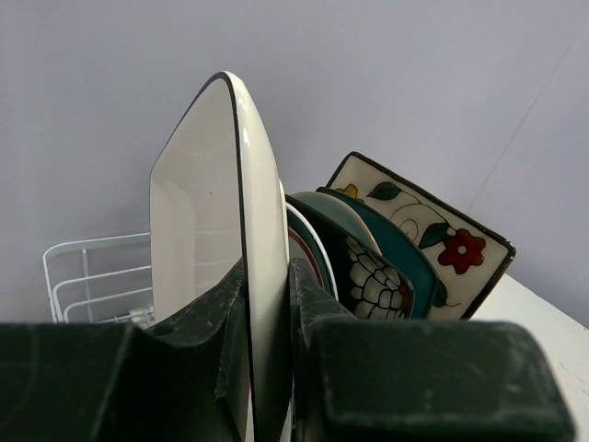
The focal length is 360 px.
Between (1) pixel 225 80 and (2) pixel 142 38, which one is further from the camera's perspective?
(2) pixel 142 38

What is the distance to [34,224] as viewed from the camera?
0.305m

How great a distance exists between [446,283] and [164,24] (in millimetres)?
322

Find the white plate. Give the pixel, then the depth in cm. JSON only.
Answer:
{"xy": [198, 212], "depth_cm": 21.3}

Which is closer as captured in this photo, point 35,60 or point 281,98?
point 35,60

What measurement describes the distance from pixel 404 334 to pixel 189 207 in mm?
201

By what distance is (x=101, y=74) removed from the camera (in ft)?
0.877

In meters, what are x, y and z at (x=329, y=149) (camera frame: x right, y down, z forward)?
(0.054, -0.095, 0.461)

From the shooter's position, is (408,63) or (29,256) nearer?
(29,256)

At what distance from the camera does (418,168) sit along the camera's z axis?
0.600 m

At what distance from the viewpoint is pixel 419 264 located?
0.999ft

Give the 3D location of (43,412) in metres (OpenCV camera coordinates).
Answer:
(-0.020, 0.016, 0.029)

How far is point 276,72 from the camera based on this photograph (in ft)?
1.152

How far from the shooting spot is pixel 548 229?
70.7 cm

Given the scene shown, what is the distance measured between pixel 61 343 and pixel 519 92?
31.01 inches

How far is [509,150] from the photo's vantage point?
744 mm

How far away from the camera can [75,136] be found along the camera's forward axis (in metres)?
0.283

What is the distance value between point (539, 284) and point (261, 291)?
2.690ft

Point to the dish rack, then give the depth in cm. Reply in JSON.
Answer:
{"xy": [87, 276], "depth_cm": 35.9}
